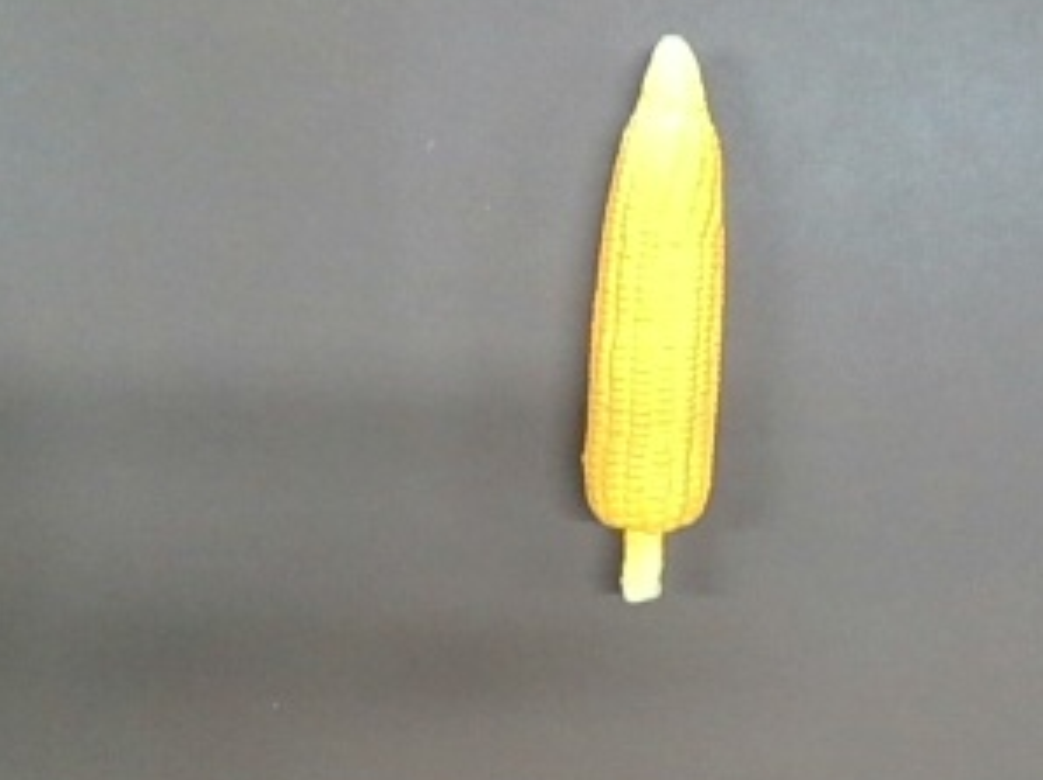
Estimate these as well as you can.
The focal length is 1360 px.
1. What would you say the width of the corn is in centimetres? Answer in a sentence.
The estimated width of the corn is 4.5 centimeters.
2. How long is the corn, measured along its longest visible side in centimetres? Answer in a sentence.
In real life, the corn is about 20.9 centimeters long.
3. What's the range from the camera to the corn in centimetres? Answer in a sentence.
In camera coordinates, the corn has a depth of 48.6 centimeters.
